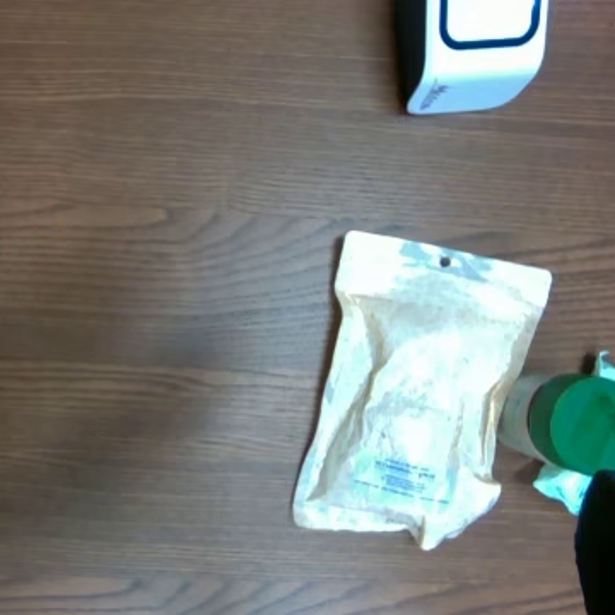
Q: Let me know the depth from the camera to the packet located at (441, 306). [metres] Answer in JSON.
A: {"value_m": 0.419}
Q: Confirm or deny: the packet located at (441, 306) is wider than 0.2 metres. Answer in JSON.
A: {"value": false}
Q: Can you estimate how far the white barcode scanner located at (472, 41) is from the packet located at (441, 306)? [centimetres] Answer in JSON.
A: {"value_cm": 18.8}
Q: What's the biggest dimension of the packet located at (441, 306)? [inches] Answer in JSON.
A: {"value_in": 8.5}
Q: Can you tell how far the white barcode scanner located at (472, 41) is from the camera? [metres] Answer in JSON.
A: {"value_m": 0.385}
